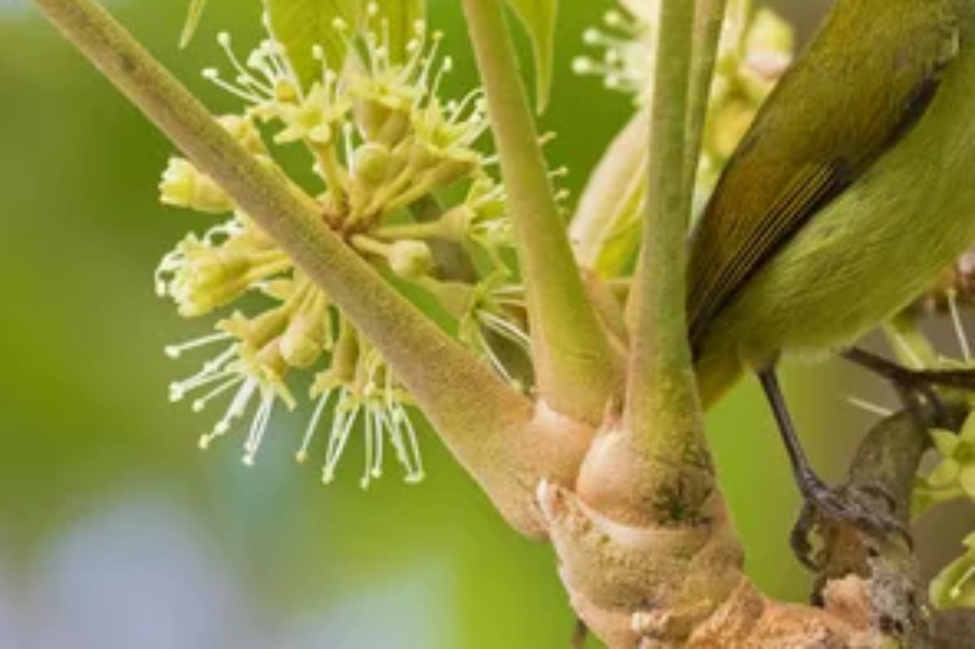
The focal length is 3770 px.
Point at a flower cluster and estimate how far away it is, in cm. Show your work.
Pixel: (373, 209)
Edge pixels: (298, 456), (413, 28)
Size in pixels = √((413 − 298)² + (456 − 28)²) = 443 px
True size ≈ 4.6 cm
Depth = focal length × true size ÷ size in pixels = 3770 × 4.6 ÷ 443 = 39.1 cm
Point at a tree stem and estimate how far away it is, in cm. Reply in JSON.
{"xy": [495, 54], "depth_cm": 36.1}
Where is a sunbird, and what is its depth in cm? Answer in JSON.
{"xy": [900, 77], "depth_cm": 46.2}
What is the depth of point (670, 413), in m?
0.365
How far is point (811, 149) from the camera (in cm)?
44.4
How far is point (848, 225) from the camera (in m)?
0.439
